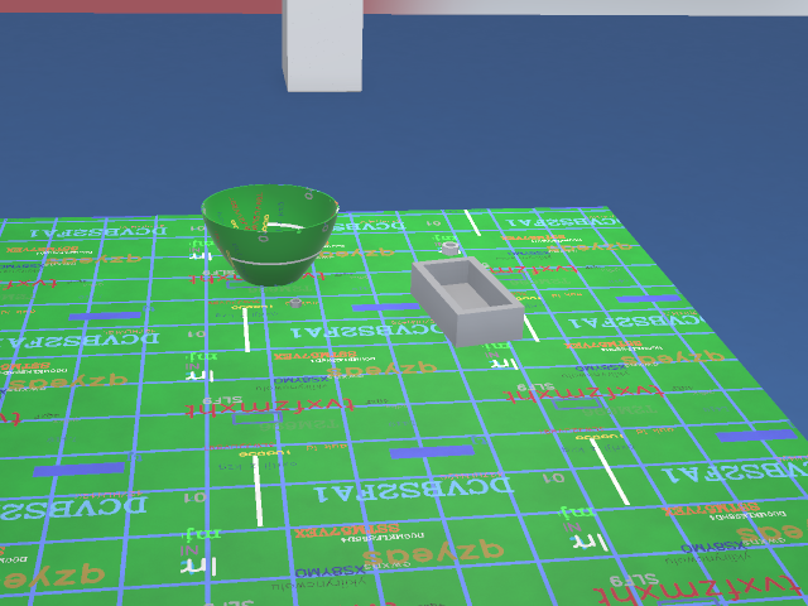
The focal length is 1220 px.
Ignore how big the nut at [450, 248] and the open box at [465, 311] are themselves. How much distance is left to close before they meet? ~76 millimeters
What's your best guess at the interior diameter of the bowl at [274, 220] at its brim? ~125 millimeters
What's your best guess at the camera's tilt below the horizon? ~25 deg
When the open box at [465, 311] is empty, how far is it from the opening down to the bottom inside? ~23 millimeters
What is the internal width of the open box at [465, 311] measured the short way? ~46 millimeters
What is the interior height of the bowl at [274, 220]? ~63 millimeters
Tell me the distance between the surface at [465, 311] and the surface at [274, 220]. ~259 millimeters
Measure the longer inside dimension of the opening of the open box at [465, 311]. ~100 millimeters
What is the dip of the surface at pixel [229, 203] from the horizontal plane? ~73 deg
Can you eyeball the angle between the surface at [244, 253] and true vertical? ~25 deg
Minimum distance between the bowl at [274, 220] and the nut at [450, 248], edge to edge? ~125 millimeters
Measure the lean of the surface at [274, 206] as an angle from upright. ~22 deg
